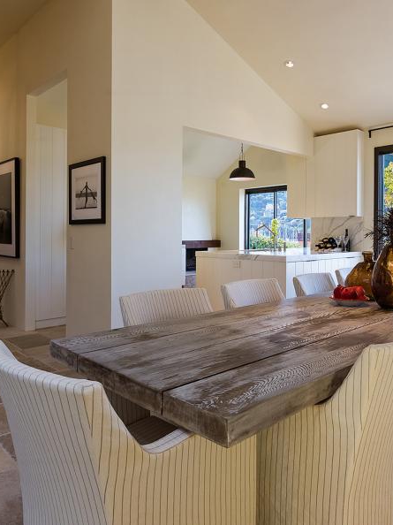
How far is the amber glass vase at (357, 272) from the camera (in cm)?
276.8
